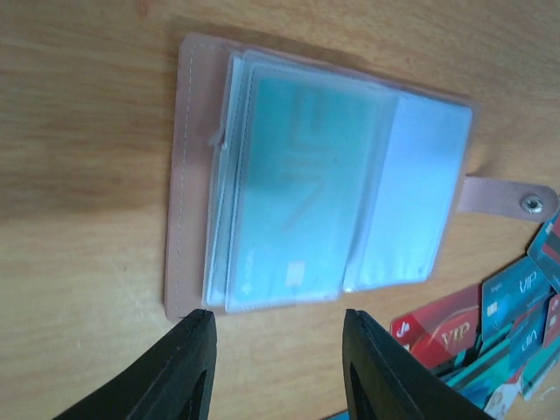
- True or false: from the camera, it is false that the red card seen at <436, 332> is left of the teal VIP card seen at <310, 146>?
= true
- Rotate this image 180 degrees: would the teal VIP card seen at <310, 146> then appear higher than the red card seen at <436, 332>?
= no
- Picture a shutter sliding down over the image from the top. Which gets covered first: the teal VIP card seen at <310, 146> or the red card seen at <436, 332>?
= the teal VIP card
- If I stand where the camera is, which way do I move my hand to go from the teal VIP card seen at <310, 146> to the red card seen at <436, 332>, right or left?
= right
